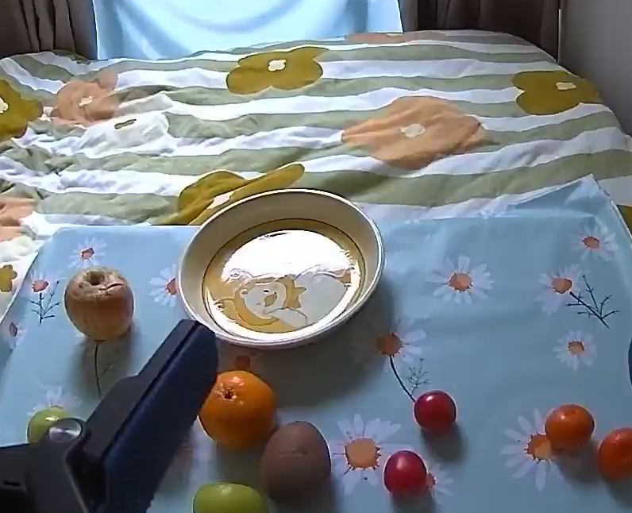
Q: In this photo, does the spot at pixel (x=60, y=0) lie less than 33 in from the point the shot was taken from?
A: no
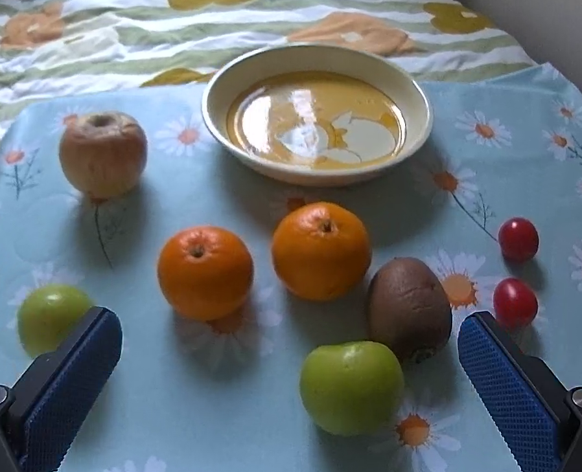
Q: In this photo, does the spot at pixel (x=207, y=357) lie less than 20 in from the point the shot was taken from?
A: yes
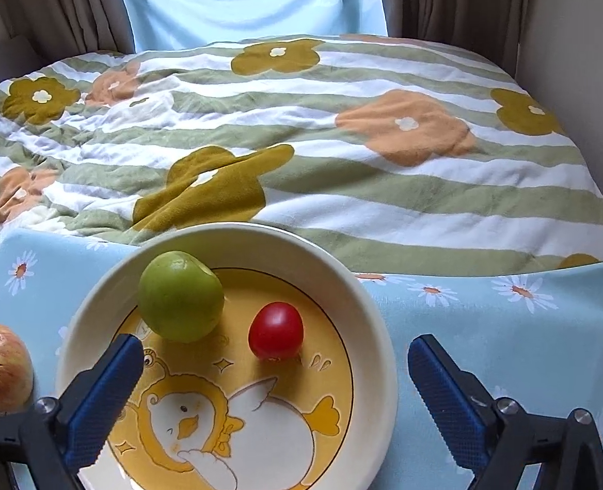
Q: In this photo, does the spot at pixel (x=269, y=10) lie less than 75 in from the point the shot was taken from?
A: yes
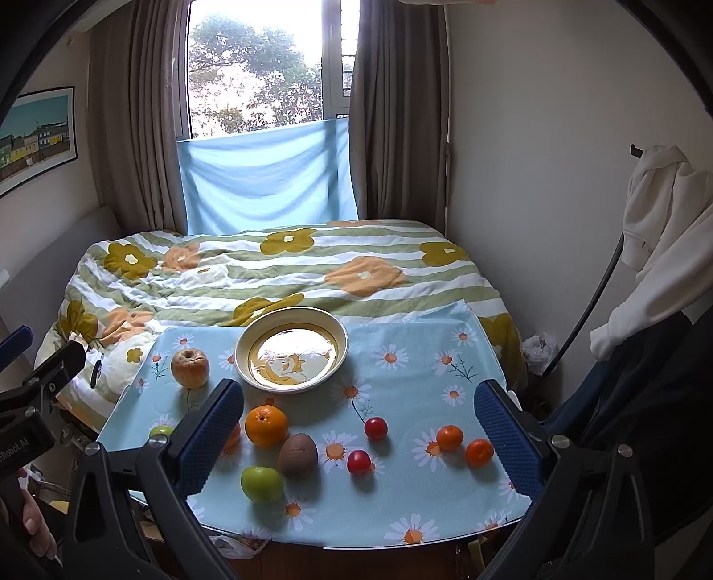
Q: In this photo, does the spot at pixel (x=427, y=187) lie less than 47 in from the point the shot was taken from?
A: no
